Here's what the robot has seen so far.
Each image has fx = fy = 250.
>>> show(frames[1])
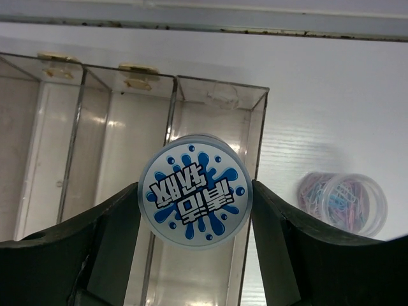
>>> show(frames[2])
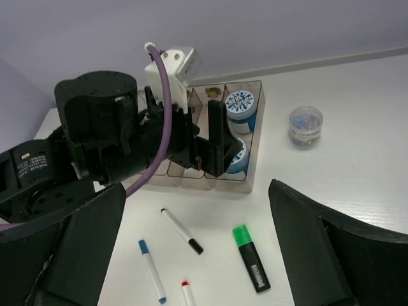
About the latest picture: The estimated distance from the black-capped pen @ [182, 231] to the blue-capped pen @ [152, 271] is 9 cm.
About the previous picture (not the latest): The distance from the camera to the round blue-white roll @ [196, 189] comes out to 14 cm.
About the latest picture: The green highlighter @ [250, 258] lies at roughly 40 cm from the camera.
